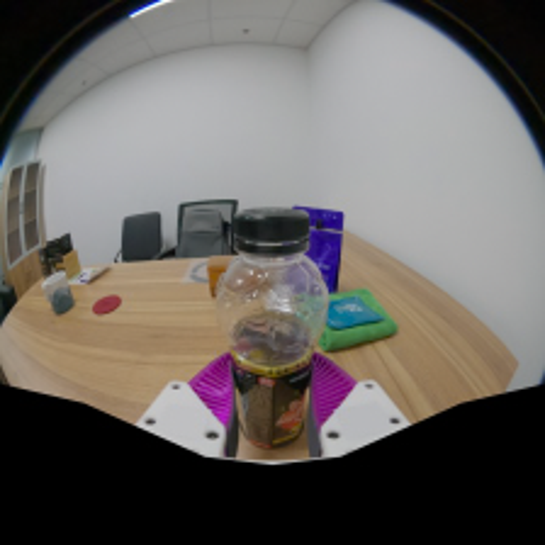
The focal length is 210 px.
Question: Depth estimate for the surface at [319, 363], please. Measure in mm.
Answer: approx. 120 millimeters

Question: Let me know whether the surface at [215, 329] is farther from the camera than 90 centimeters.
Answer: no

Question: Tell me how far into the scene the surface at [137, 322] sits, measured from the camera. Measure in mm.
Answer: approx. 359 millimeters

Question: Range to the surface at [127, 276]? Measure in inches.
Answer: approx. 22.1 inches

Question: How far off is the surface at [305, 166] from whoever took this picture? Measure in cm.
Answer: approx. 165.3 centimeters

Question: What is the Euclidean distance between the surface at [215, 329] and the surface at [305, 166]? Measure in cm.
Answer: approx. 167.3 centimeters

